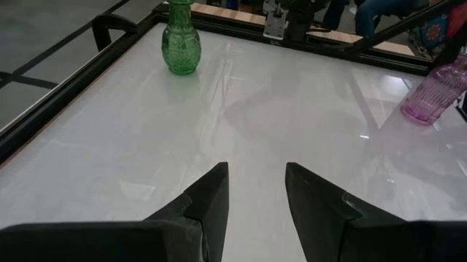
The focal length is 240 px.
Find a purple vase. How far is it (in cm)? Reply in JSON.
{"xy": [430, 94], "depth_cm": 42.5}
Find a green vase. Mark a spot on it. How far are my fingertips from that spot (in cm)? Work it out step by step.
Where the fingertips would meet: at (257, 174), depth: about 11.0 cm
Green vase: at (180, 47), depth: about 42.4 cm
Ahead = object depth - fingertip depth = 42.4 - 11.0 = 31.4 cm
Right of the fingertips: about -11.0 cm
Down from the fingertips: about -17.4 cm
Total distance = sqrt(ahead^2 + right^2 + down^2) = sqrt(31.4^2 + (-11.0)^2 + (-17.4)^2) = 37.5 cm
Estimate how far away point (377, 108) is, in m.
0.473
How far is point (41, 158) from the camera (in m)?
0.304
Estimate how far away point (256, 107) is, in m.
0.428
